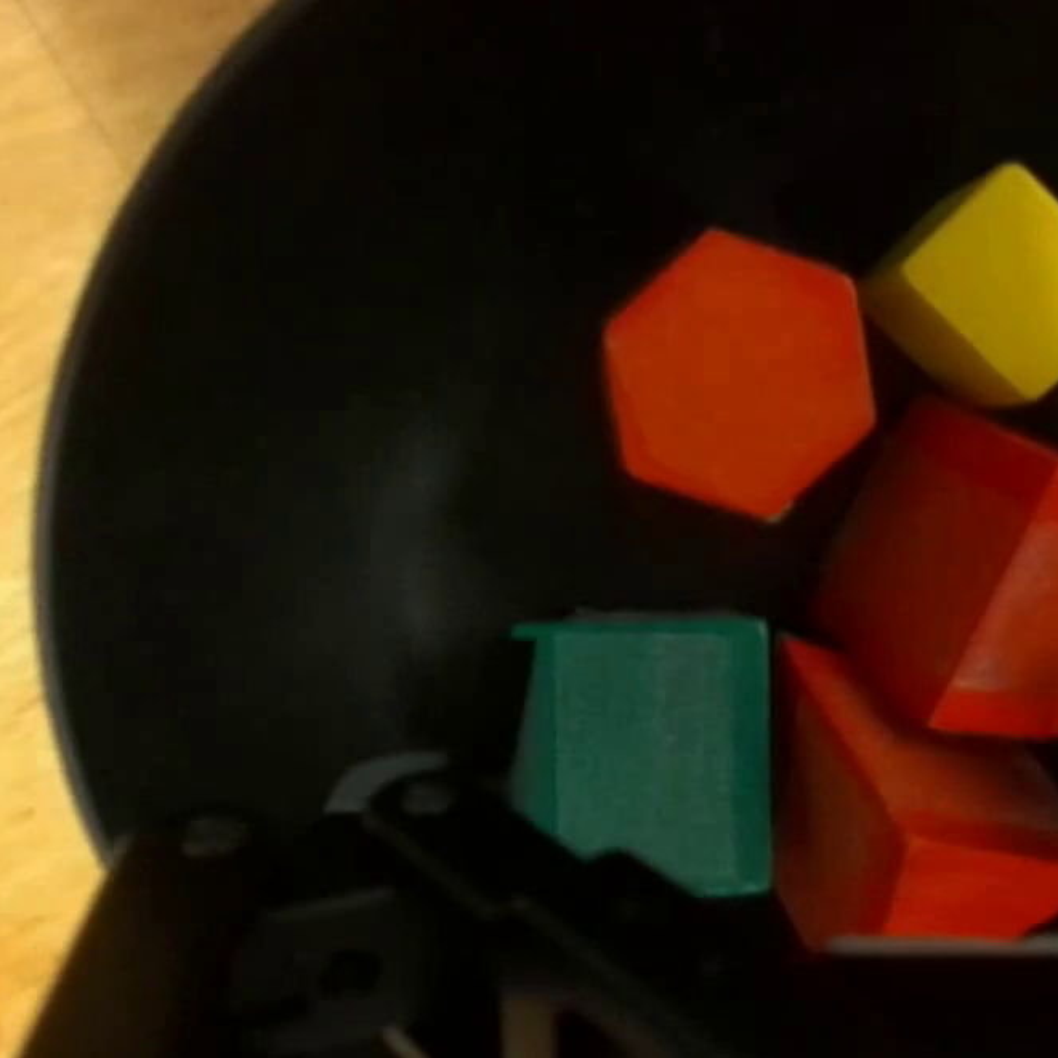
1. Which one would be bigger if you held them side by side, the red block @ (997, 550) or the yellow block @ (997, 294)?
1. the yellow block
2. the red block
2.
2. which way does the yellow block @ (997, 294) need to move to get to the green block @ (642, 747)? left or right?
1. left
2. right
1.
3. With the gripper camera view in mind, would the red hexagon be narrower than 6 cm?
1. Yes
2. No
1.
